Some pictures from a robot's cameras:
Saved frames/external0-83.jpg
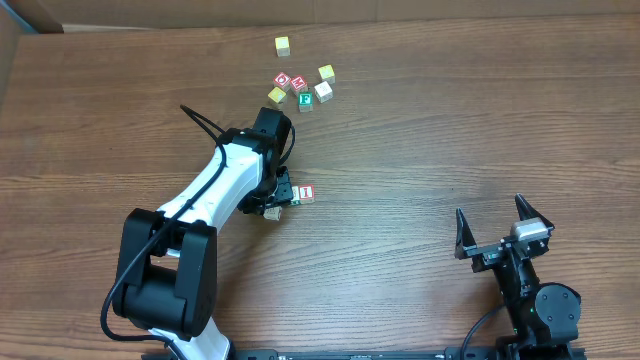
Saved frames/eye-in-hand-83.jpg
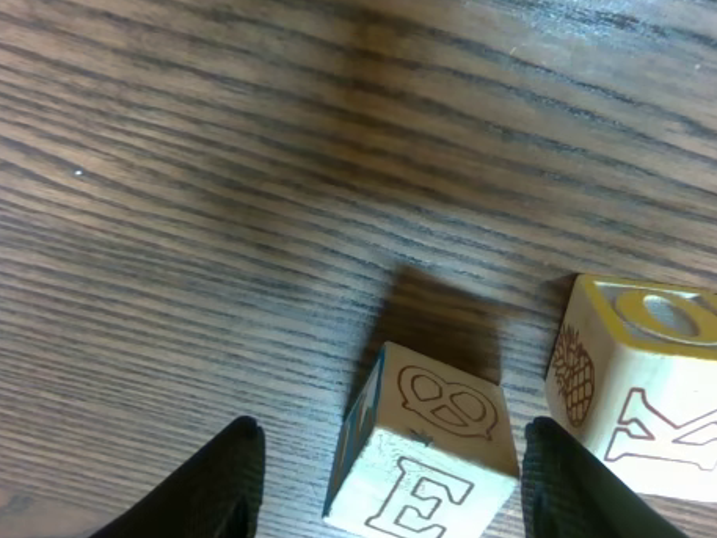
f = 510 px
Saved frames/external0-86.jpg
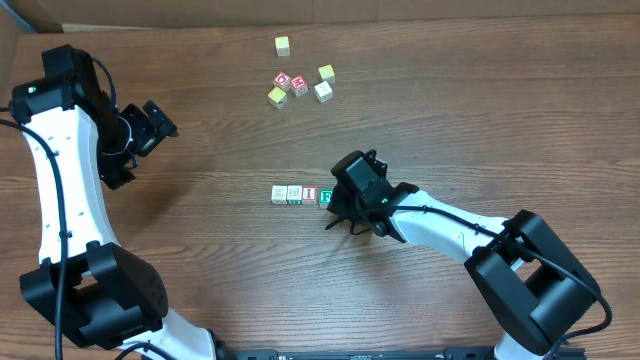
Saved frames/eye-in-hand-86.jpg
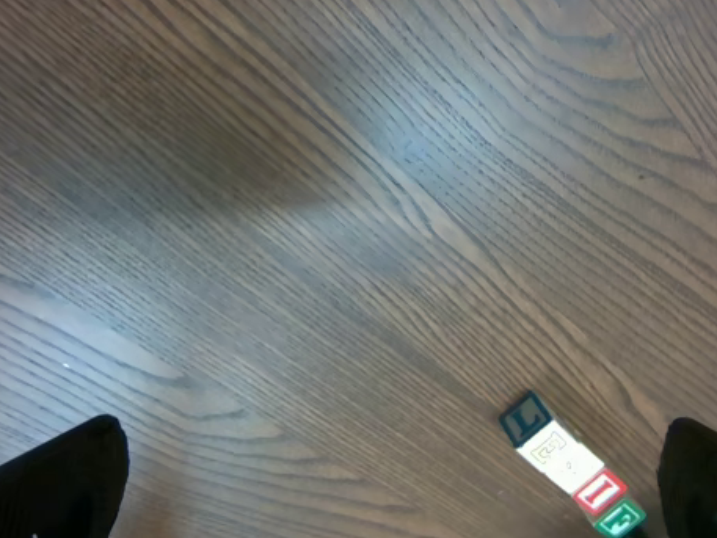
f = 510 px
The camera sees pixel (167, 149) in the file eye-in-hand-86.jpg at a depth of 9 inches.
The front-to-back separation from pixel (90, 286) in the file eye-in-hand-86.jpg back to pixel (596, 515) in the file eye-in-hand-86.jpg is 3 inches.
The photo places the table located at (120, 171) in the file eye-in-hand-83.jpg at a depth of 4 inches.
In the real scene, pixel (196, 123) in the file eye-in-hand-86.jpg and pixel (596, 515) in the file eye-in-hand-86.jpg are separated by 14 inches, point to point.
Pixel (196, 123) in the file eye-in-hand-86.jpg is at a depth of 9 inches.
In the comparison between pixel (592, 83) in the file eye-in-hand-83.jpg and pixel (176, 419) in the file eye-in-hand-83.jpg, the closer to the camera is pixel (592, 83) in the file eye-in-hand-83.jpg.
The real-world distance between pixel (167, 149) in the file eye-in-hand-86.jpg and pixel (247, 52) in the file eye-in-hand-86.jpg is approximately 2 inches.
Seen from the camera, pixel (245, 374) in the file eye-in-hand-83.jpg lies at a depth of 5 inches.
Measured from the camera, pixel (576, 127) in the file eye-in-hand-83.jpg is 4 inches away.
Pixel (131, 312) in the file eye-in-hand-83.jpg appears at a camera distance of 5 inches.
